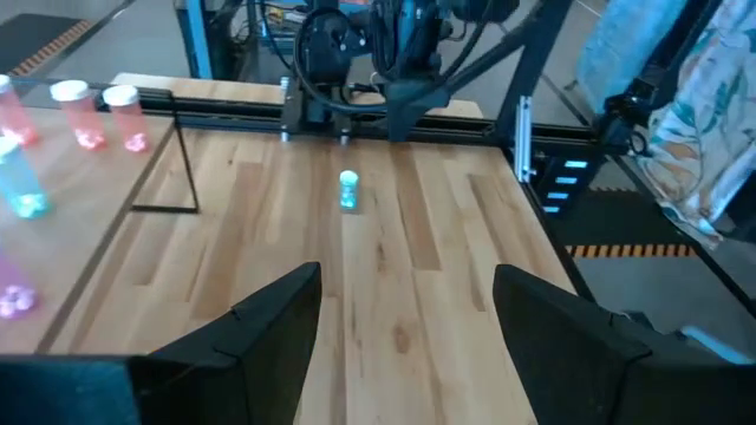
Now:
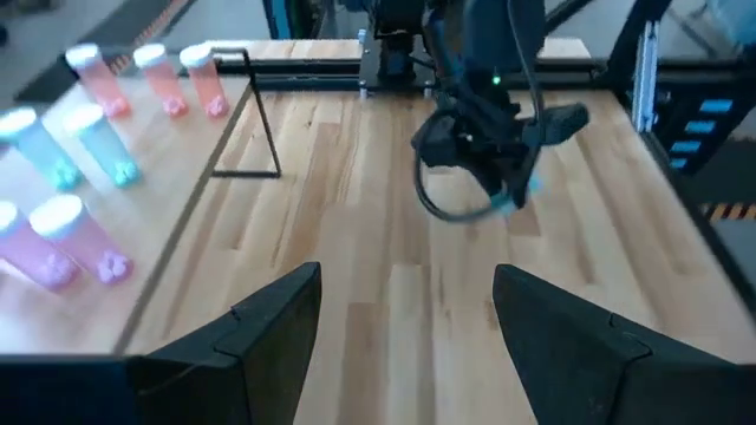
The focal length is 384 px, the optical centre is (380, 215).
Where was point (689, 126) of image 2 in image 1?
[558, 180]
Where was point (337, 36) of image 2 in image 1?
[259, 77]
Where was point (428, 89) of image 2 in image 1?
[344, 136]
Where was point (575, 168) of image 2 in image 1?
[470, 211]
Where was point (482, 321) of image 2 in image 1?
[390, 348]
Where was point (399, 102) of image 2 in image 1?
[319, 146]
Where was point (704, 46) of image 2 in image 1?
[576, 113]
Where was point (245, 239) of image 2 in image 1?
[158, 274]
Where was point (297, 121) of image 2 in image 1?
[217, 159]
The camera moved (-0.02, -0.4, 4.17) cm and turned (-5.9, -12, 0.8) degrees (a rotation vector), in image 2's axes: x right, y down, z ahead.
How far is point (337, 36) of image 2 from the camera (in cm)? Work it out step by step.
Same point in image 1: (259, 77)
Lens distortion: small
With the camera's turn undone = (259, 77) rotated by (5.9, 12, -0.8) degrees = (338, 39)
Shift in y = 39 - 36 = 3 px, too small to triangulate
Estimated depth ≈ 237.4 cm
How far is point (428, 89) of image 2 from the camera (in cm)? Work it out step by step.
Same point in image 1: (344, 136)
Lens distortion: small
With the camera's turn undone = (344, 136) rotated by (5.9, 12, -0.8) degrees = (423, 93)
Shift in x = 423 - 428 = -5 px, too small to triangulate
Estimated depth ≈ 62.9 cm
